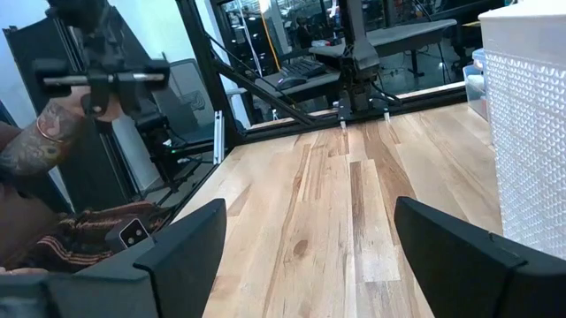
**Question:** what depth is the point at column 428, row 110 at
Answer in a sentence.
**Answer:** The camera is 67.6 cm from the point at column 428, row 110.

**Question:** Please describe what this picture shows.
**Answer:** The picture shows a wooden tabletop seen between two dark gripper fingers, with a white textured container on the right, a person's tattooed arm on the left, and an office or workshop area with desks and chairs in the background.

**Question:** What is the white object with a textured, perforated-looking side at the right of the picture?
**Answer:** It is a white plastic basket or bin.

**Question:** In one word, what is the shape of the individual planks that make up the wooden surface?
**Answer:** Rectangular

